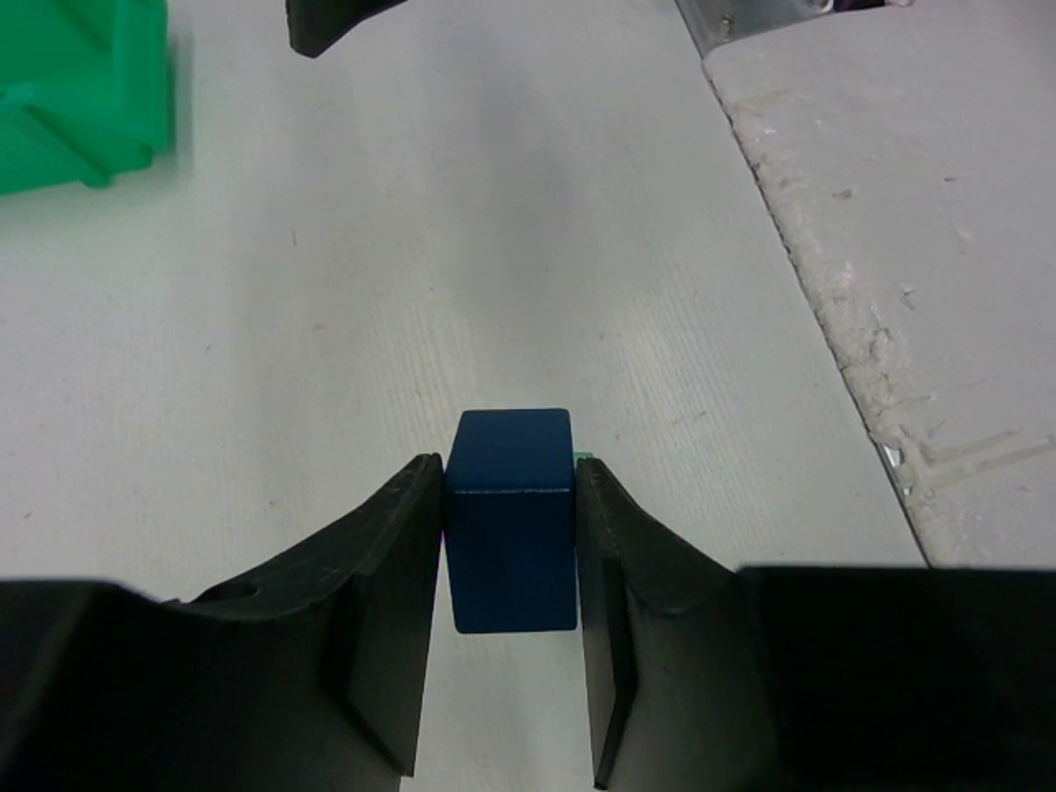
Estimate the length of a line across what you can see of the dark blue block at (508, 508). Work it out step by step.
Physical span ≈ 5.5 cm
Edges: (507, 412), (511, 631)
Apparent span = √((511 − 507)² + (631 − 412)²) = 219 px
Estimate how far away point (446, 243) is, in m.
0.377
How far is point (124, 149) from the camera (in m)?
0.386
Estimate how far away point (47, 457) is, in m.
0.355
